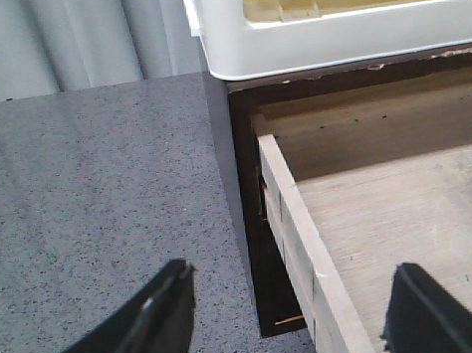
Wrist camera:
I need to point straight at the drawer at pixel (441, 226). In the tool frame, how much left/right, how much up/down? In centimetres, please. 9.1 cm to the right; 7.0 cm down
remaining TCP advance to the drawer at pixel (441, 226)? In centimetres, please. approximately 16.1 cm
